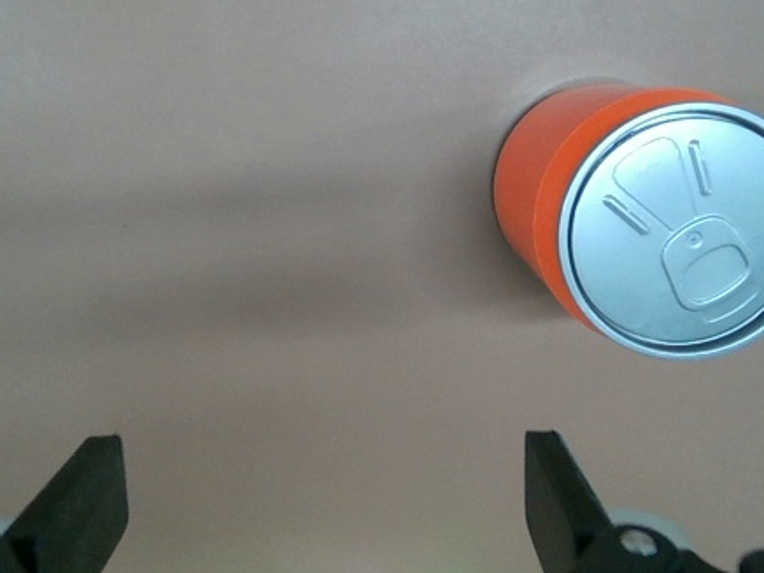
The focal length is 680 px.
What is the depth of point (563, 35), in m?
0.599
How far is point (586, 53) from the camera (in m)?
0.601
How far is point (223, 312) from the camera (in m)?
0.655
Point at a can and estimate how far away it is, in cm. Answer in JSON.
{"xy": [659, 205], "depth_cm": 42.1}
